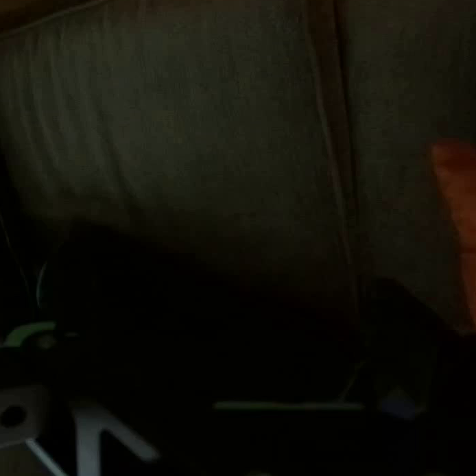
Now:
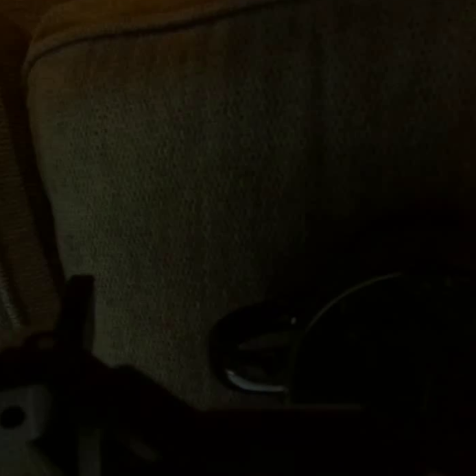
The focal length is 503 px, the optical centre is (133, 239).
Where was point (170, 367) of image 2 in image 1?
[424, 141]
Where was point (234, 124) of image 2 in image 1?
out of view
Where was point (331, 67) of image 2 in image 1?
out of view
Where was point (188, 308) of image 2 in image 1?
[445, 98]
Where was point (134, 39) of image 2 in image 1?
out of view
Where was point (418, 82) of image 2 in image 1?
out of view
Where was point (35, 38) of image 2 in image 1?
out of view
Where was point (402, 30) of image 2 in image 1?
out of view
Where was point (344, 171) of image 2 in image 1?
out of view
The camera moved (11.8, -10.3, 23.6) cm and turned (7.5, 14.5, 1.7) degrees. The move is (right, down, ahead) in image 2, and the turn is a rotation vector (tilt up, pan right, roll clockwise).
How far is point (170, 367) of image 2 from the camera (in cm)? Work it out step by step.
Same point in image 1: (424, 141)
Lens distortion: small
Corrected for the turn = (424, 141) rotated by (-7.5, -14.5, -1.7) degrees = (268, 209)
Shift in y = 209 − 367 = -158 px
Pixels from centre = 209 − 239 = -30 px
Depth = (focal length × move down − pixels from centre × move ahead) / shift = (503 × (-10.3) − (-30) × 23.6) / (-158) = (-5180.9 − (-708)) / (-158) = -4472.9 / (-158) = 28.3 cm
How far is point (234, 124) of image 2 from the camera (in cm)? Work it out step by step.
Same point in image 1: out of view, so can't triangulate
Depth by eye ≈ 22.9 cm
